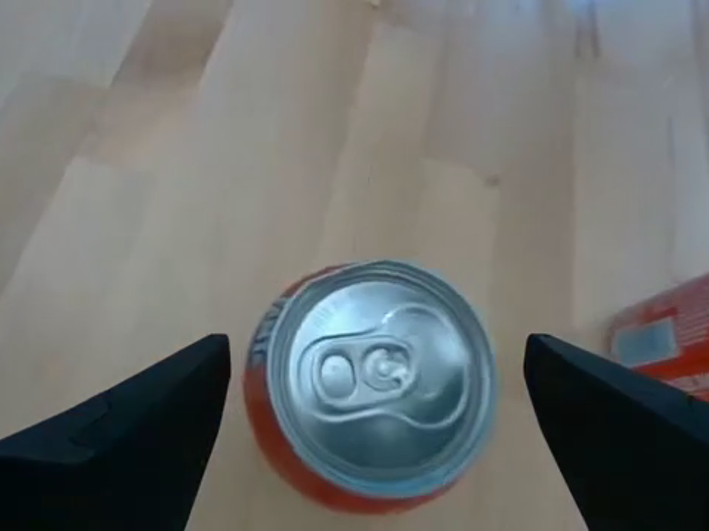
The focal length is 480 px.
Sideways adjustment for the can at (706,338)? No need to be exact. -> 140 mm to the right
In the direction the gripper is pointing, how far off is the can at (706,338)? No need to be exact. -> 72 mm
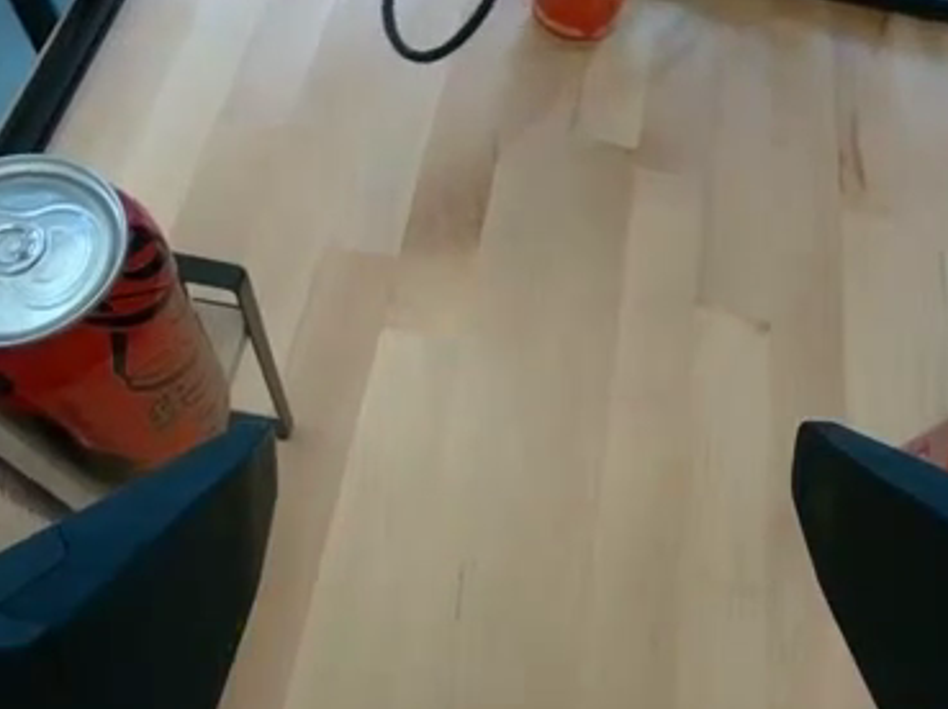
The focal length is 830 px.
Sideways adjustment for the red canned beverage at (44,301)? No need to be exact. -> 106 mm to the left
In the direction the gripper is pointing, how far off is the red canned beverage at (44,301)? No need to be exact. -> 87 mm
